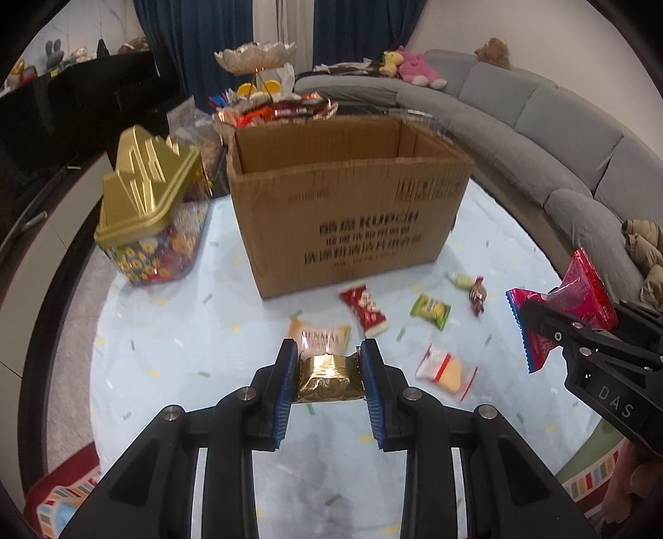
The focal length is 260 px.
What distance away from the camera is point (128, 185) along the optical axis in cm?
20.6

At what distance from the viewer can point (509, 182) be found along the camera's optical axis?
2.671 ft

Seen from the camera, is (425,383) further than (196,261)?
No

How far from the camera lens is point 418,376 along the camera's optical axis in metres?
0.225

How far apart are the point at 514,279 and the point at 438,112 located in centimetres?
131.1

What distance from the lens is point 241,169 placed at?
288 millimetres

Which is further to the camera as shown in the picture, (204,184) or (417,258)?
(204,184)

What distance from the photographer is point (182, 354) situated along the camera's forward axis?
0.236 meters

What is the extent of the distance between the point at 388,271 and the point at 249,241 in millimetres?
176

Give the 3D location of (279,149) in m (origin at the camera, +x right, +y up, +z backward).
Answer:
(-0.062, 0.165, -0.285)

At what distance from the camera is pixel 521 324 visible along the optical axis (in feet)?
0.417

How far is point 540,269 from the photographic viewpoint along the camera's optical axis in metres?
0.319

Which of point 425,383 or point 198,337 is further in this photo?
point 198,337

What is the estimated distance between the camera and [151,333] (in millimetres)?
248

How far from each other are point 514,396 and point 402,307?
17.2 centimetres

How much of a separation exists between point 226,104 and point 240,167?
2.261 ft

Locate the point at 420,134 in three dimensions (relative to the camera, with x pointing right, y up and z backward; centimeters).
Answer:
(11.9, 19.0, -27.4)

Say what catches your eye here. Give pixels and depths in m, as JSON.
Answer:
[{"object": "open brown cardboard box", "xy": [352, 224], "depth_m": 0.228}, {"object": "gold foil-wrapped snack", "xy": [329, 379], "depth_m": 0.106}]
